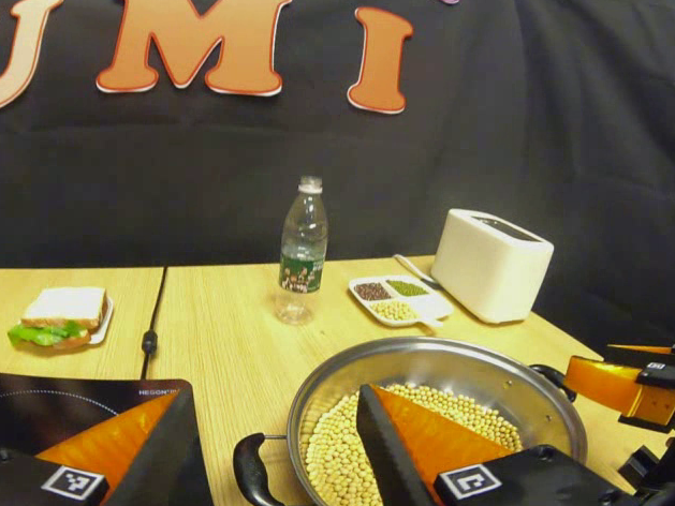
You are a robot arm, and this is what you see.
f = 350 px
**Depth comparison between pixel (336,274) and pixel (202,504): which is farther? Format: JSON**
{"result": "pixel (336,274)"}

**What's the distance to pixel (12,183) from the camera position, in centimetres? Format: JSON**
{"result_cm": 43.2}

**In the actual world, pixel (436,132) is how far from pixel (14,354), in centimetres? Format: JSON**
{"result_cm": 97.2}

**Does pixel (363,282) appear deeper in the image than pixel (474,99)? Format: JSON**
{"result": false}

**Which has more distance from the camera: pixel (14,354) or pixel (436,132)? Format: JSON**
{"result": "pixel (436,132)"}

